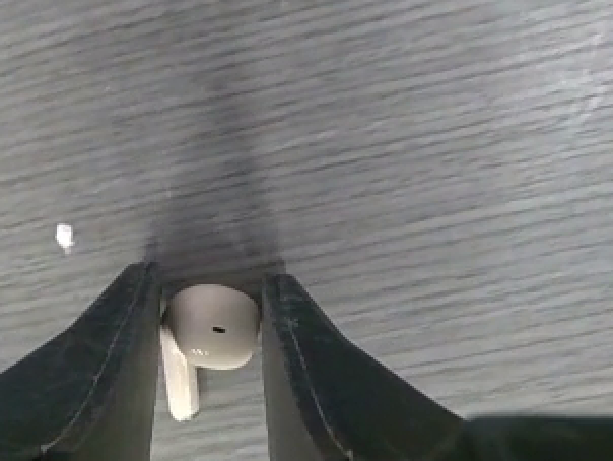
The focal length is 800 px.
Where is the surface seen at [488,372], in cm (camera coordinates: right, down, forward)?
(3.5, 2.7, 15.9)

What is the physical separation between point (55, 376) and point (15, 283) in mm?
66

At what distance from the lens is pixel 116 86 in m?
0.136

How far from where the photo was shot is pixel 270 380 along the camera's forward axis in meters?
0.122

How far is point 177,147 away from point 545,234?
0.222ft

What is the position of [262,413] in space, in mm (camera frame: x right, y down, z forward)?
(-9, 37, 162)

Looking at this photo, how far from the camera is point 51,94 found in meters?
0.136

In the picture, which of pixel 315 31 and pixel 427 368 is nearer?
pixel 315 31

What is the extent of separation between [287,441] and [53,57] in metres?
0.079

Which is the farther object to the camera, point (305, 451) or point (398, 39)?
point (398, 39)

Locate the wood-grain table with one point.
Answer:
(484, 21)

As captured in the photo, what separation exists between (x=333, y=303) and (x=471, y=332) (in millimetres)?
27

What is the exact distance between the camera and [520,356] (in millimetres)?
158

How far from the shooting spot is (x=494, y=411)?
0.162 metres

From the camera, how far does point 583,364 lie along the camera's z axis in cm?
15.9

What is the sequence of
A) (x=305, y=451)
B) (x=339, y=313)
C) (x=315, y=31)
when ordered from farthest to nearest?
1. (x=339, y=313)
2. (x=315, y=31)
3. (x=305, y=451)

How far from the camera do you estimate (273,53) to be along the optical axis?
0.441 ft

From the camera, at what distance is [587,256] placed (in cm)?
15.0
